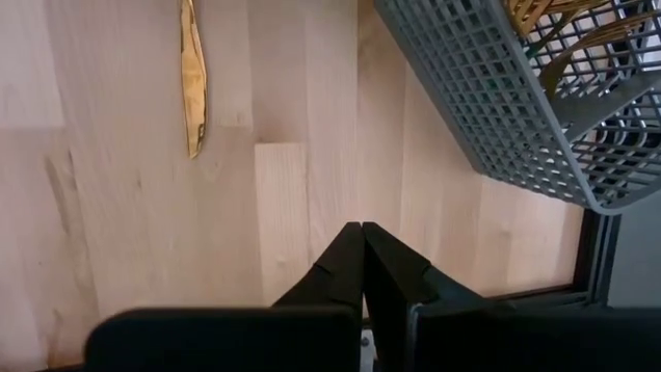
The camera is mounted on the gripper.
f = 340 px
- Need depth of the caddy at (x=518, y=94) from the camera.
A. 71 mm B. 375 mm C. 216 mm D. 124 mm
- C.
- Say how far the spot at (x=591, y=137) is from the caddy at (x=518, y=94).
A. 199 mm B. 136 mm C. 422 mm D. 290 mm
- B.
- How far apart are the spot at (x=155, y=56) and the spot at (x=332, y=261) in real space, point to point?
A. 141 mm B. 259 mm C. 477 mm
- B.
